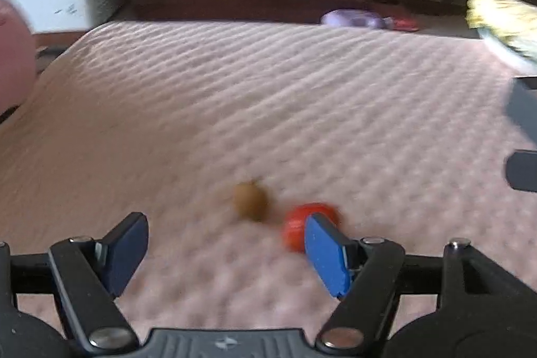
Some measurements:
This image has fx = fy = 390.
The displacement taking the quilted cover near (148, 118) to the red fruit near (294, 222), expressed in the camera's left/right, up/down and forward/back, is 10.8 centimetres right, 6.2 centimetres down and 12.9 centimetres back.
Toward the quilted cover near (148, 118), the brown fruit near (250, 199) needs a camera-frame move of 8.5 centimetres left, 5.3 centimetres up and 10.3 centimetres forward.
